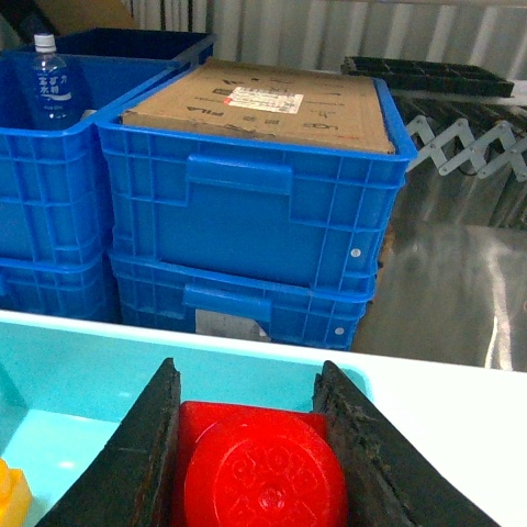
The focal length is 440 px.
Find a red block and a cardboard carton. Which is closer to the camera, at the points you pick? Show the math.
Red block: at (259, 466), depth ≈ 6.9 cm
Cardboard carton: at (270, 103), depth ≈ 58.6 cm
Compare the depths: 6.9 < 58.6
Answer: red block
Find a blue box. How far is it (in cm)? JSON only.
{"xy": [12, 379], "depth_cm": 38.7}
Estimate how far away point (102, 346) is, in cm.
35.2
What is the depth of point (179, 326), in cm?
57.1
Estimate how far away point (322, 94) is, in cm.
64.1
